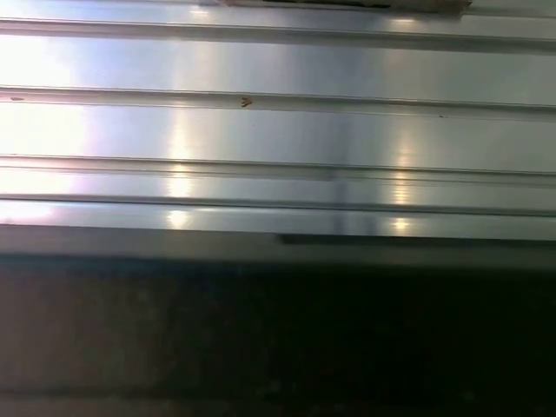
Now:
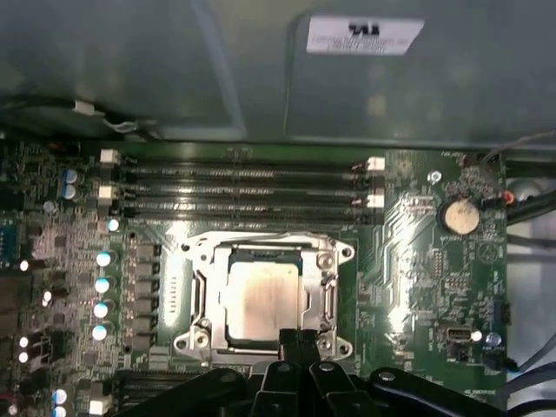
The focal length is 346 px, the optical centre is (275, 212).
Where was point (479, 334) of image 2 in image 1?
out of view
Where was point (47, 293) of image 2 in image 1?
out of view
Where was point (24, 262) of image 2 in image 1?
out of view
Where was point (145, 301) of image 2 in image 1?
out of view
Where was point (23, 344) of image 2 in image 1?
out of view
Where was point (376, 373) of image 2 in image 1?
on the gripper
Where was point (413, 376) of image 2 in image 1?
on the gripper
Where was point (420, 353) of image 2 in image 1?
out of view
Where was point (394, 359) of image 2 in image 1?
out of view
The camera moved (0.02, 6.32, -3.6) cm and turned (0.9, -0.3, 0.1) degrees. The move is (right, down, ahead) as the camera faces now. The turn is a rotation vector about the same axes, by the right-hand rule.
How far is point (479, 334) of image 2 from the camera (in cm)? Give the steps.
In image 1: out of view, so can't triangulate
Depth ~ 18.9 cm
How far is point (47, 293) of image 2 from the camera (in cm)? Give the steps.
In image 1: out of view, so can't triangulate
Depth ~ 18.9 cm
